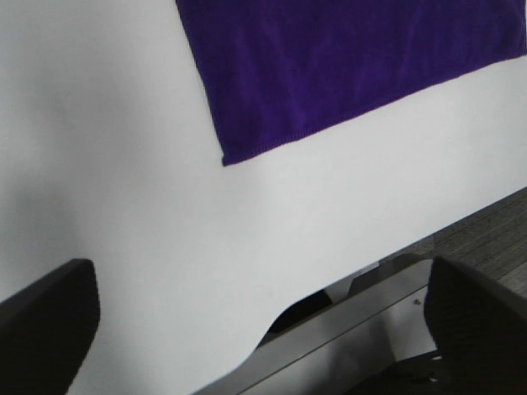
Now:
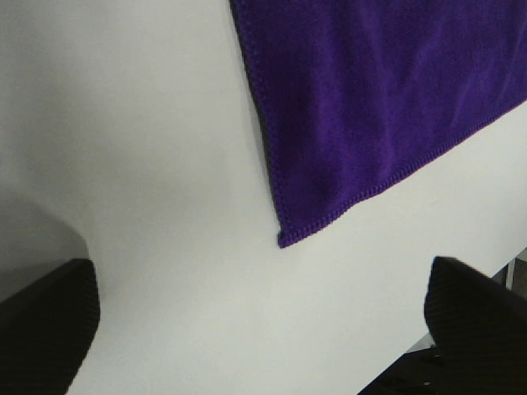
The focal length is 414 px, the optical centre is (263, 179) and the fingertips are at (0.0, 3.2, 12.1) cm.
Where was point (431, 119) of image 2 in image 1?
[334, 94]
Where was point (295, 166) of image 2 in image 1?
[228, 114]
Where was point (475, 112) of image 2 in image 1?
[375, 92]
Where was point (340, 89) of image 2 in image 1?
[255, 69]
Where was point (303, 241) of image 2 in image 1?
[240, 163]
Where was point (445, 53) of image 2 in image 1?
[337, 50]
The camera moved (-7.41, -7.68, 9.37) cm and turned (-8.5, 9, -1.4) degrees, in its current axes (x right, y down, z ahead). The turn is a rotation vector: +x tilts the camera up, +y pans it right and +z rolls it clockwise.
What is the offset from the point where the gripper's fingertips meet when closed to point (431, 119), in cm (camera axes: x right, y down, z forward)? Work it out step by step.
In image 1: (334, 94)
Lens distortion: small
Without the rotation = (334, 94) rotated by (8.5, -9, 1.4) degrees = (273, 30)
Parallax in x = 273 − 431 = -158 px
Pixels from centre = 273 − 263 = 10 px
Depth = (focal length × move right − pixels from centre × move ahead) ÷ parallax = (414 × (-7.41) − 10 × 9.37) ÷ (-158) = (-3067.74 − 93.7) ÷ (-158) = -3161.44 ÷ (-158) = 20.0 cm
Right of the camera = (x − centre x) × depth ÷ focal length = (431 − 263) × 20.0 ÷ 414 = 8.1 cm
Down from the camera = (y − centre y) × depth ÷ focal length = (119 − 179) × 20.0 ÷ 414 = -2.9 cm
Offset = (right, down, depth) − fingertips = (8.1, -2.9, 20.0) − (0.0, 3.2, 12.1) = (8.1, -6.1, 7.9) cm
Is that point where the fingertips would close? no
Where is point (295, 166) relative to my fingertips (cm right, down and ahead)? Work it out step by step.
In image 1: (228, 114)
Lens distortion: small
Without the rotation = (228, 114) rotated by (8.5, -9, 1.4) degrees = (161, 45)
Parallax in x = 161 − 295 = -134 px
Pixels from centre = 161 − 263 = -102 px
Depth = (focal length × move right − pixels from centre × move ahead) ÷ parallax = (414 × (-7.41) − (-102) × 9.37) ÷ (-134) = (-3067.74 − (-955.74)) ÷ (-134) = -2112 ÷ (-134) = 15.8 cm
Right of the camera = (x − centre x) × depth ÷ focal length = (295 − 263) × 15.8 ÷ 414 = 1.2 cm
Down from the camera = (y − centre y) × depth ÷ focal length = (166 − 179) × 15.8 ÷ 414 = -0.5 cm
Offset = (right, down, depth) − fingertips = (1.2, -0.5, 15.8) − (0.0, 3.2, 12.1) = (1.2, -3.7, 3.7) cm
Is that point where the fingertips would close? no
